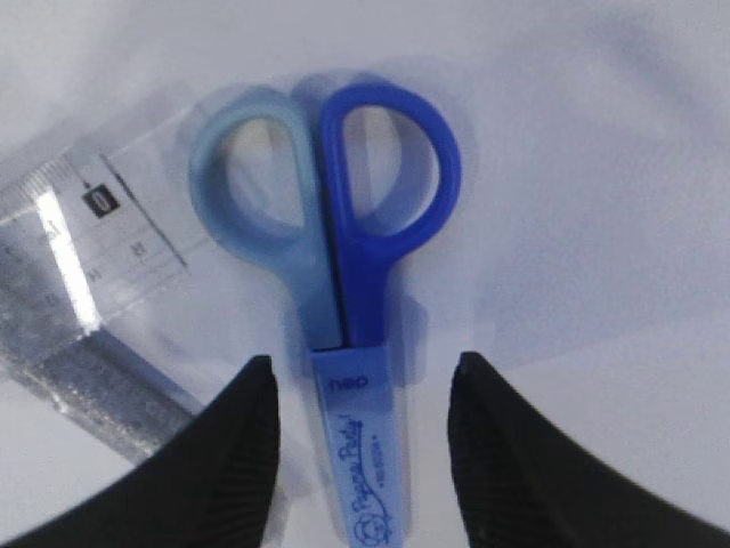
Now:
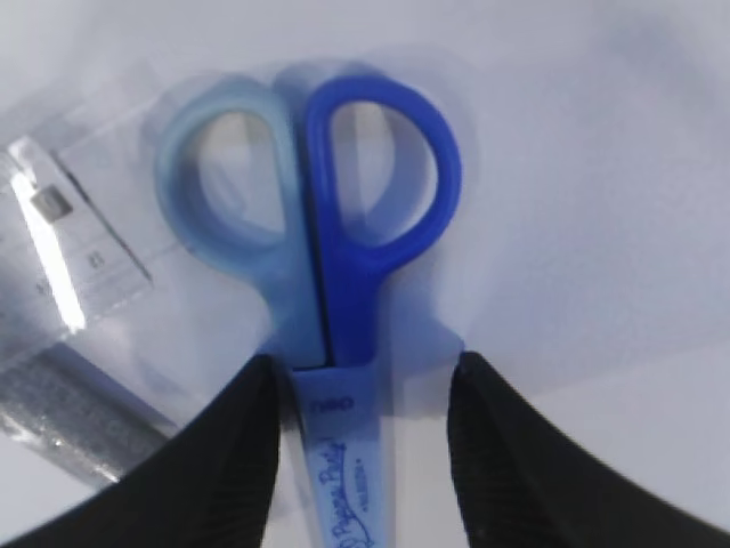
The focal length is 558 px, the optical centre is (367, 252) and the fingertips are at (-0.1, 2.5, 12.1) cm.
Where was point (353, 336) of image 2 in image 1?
[366, 318]
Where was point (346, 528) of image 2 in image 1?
[364, 503]
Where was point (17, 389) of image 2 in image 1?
[67, 371]
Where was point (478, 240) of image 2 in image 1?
[479, 230]
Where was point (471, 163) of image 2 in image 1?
[471, 161]
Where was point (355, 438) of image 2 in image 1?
[370, 416]
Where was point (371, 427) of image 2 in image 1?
[385, 404]
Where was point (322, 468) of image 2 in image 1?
[341, 445]
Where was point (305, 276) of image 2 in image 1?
[322, 266]
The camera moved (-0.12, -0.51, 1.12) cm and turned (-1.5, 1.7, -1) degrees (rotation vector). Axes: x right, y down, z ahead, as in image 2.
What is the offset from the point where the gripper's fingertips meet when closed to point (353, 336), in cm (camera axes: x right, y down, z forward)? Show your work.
In image 1: (366, 318)
Lens distortion: small
With the camera's turn undone = (366, 318) rotated by (1.5, -1.7, 1) degrees = (348, 303)
Shift in y = 303 - 336 = -33 px
Pixels from centre = 303 - 252 = 51 px
Depth = (focal length × move down - pixels from centre × move ahead) / shift = (558 × (-0.51) - 51 × 1.12) / (-33) = (-284.58 - 57.12) / (-33) = -341.7 / (-33) = 10.4 cm
Right of the camera = (x - centre x) × depth / focal length = (353 - 367) × 10.4 / 558 = -0.3 cm
Down from the camera = (y - centre y) × depth / focal length = (336 - 252) × 10.4 / 558 = 1.6 cm
From the fingertips = (right, down, depth) - fingertips = (-0.3, 1.6, 10.4) - (-0.1, 2.5, 12.1) = (-0.2, -0.9, -1.7) cm
Would the fingertips close on that exact spot? maybe
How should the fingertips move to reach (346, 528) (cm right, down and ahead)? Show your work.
In image 1: (364, 503)
Lens distortion: small
With the camera's turn undone = (364, 503) rotated by (1.5, -1.7, 1) degrees = (343, 486)
Shift in y = 486 - 528 = -42 px
Pixels from centre = 486 - 252 = 234 px
Depth = (focal length × move down - pixels from centre × move ahead) / shift = (558 × (-0.51) - 234 × 1.12) / (-42) = (-284.58 - 262.08) / (-42) = -546.66 / (-42) = 13.0 cm
Right of the camera = (x - centre x) × depth / focal length = (346 - 367) × 13.0 / 558 = -0.5 cm
Down from the camera = (y - centre y) × depth / focal length = (528 - 252) × 13.0 / 558 = 6.4 cm
From the fingertips = (right, down, depth) - fingertips = (-0.5, 6.4, 13.0) - (-0.1, 2.5, 12.1) = (-0.4, 3.9, 0.9) cm
Would the fingertips close on that exact spot? no
